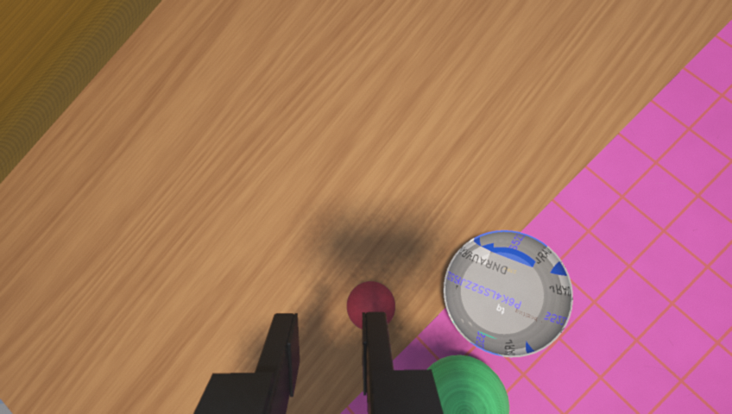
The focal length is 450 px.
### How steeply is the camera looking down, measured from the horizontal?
76 degrees.

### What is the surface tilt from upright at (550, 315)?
39 degrees.

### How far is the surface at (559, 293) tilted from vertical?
30 degrees.

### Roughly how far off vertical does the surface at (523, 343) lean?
33 degrees.

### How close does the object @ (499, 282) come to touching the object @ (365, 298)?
4 centimeters.

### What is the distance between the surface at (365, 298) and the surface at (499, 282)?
11 centimeters.

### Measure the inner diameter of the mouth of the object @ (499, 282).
9 centimeters.

